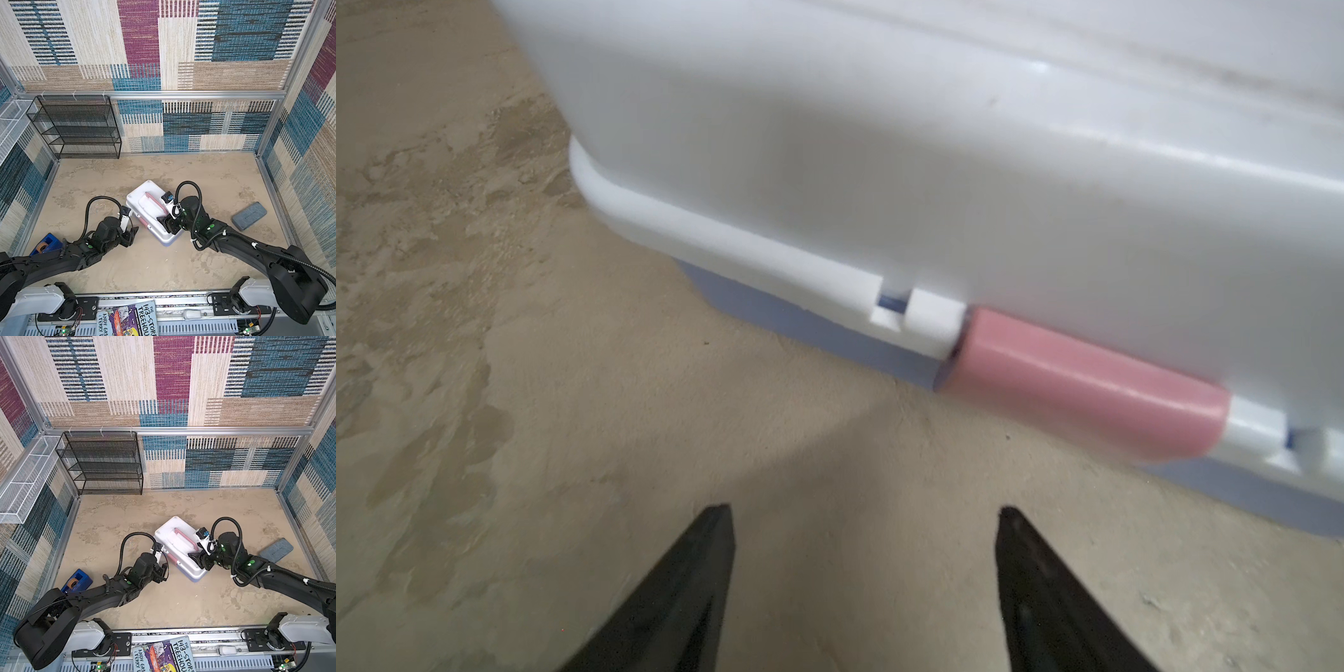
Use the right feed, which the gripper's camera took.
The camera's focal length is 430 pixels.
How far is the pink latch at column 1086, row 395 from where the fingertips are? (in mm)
56
